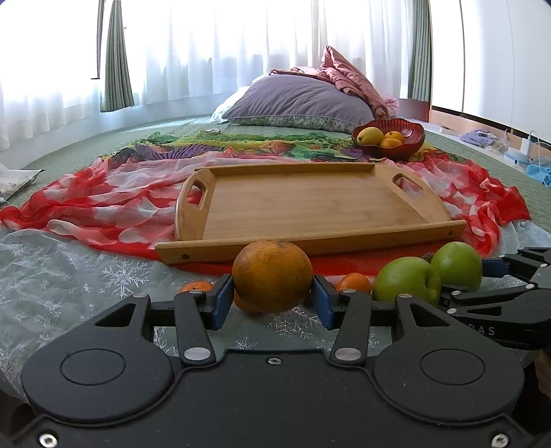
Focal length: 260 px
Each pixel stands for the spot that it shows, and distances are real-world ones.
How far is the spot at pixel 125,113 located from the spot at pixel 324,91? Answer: Approx. 144.6 centimeters
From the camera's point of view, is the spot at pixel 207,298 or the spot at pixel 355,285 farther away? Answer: The spot at pixel 355,285
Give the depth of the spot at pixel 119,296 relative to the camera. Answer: Approx. 20.1 centimeters
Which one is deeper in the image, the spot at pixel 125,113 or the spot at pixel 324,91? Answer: The spot at pixel 125,113
